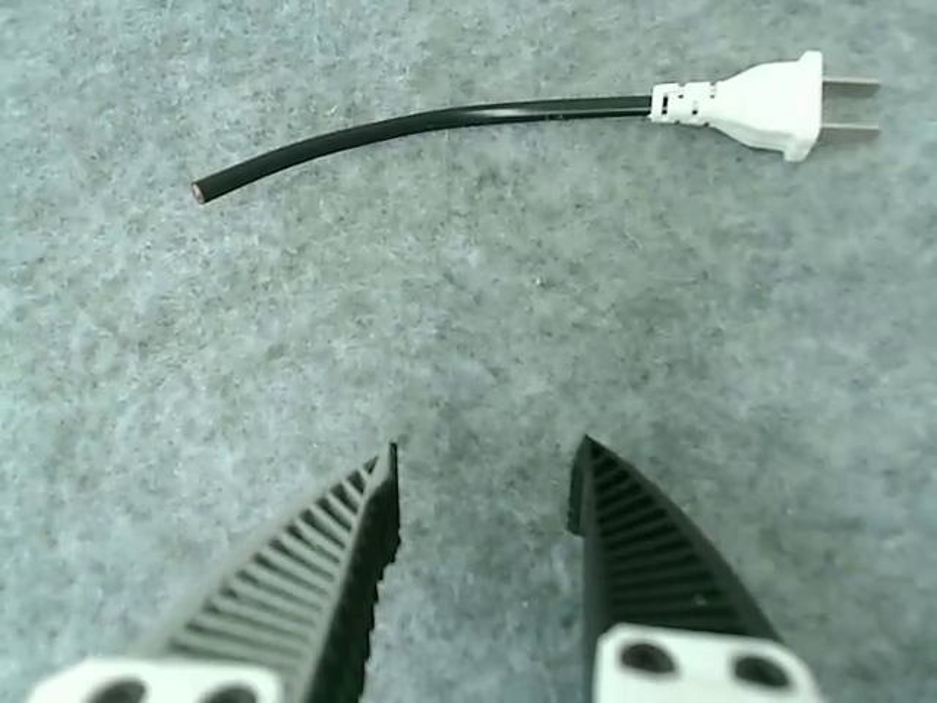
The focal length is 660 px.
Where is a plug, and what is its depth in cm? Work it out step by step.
Position in the image: (769, 106)
Edges: (757, 66), (775, 150)
Span in pixels = √((775 − 757)² + (150 − 66)²) = 86 px
Physical span ≈ 2.1 cm
Distance = focal length × physical span / span in pixels = 660 × 2.1 / 86 = 16.1 cm
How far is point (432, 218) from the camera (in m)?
0.176
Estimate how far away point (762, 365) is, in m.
0.151
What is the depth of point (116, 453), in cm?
16.9
